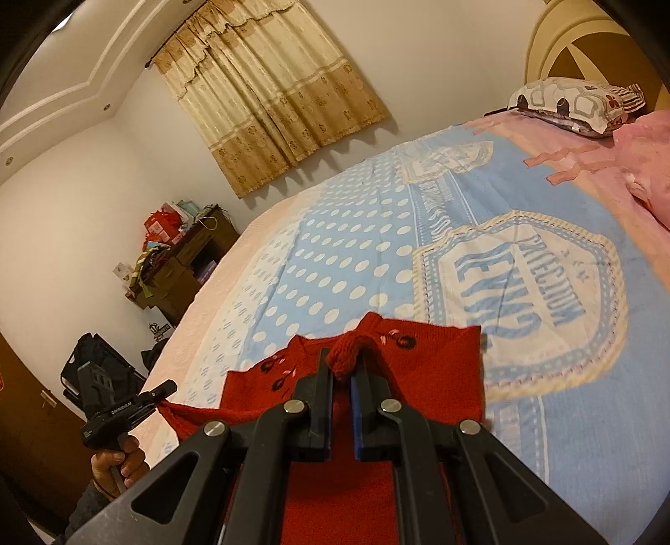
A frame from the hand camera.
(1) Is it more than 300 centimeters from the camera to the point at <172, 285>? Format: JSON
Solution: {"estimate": false}
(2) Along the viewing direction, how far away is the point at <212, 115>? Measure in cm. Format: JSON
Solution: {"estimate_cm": 168.8}
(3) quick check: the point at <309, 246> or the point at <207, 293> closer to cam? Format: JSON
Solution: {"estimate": "point at <309, 246>"}
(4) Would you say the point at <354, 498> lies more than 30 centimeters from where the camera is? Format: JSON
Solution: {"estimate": false}
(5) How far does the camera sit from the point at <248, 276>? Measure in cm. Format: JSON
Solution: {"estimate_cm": 80.9}
